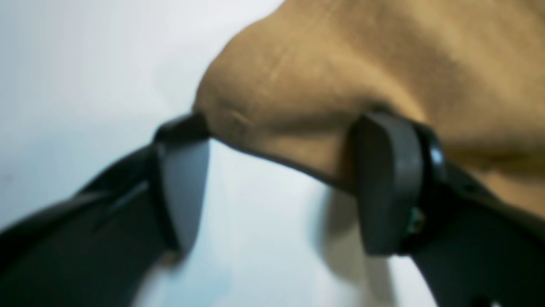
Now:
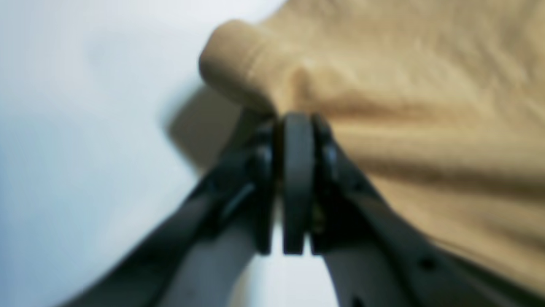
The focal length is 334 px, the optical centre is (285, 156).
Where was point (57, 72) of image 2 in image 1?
out of view
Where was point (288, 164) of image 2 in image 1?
on the gripper
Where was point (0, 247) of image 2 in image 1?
out of view
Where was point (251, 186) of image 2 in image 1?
on the gripper
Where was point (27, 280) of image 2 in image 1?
out of view
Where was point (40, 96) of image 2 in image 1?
out of view
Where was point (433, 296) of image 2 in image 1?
on the gripper
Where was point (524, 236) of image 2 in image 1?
out of view
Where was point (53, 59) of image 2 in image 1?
out of view
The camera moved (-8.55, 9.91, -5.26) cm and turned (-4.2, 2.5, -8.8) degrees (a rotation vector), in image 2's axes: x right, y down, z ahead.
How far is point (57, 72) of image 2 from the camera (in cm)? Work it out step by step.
Match in image 1: out of view, so can't triangulate
Depth by eye ≈ 14.6 cm
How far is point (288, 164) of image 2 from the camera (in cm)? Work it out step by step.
Match in image 1: it moves with the camera, so can't triangulate
Depth by eye ≈ 9.9 cm
